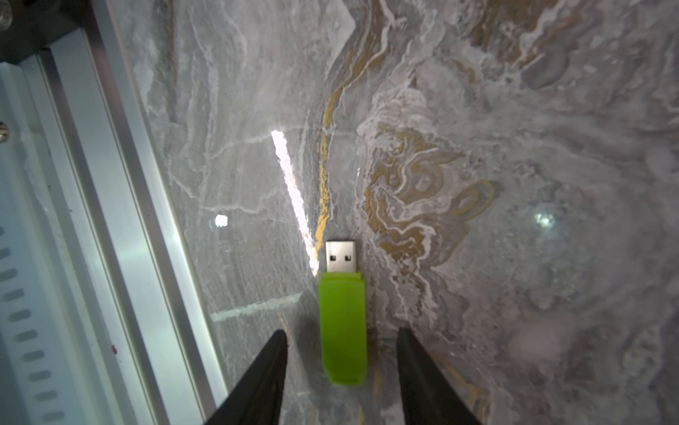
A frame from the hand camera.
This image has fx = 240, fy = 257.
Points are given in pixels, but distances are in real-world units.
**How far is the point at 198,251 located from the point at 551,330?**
approximately 151 mm

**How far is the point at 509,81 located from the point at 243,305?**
approximately 137 mm

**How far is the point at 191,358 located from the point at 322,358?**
approximately 71 mm

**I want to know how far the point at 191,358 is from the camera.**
approximately 118 mm

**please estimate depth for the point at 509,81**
approximately 85 mm

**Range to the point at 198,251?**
approximately 112 mm

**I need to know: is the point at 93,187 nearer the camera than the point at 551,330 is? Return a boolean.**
false

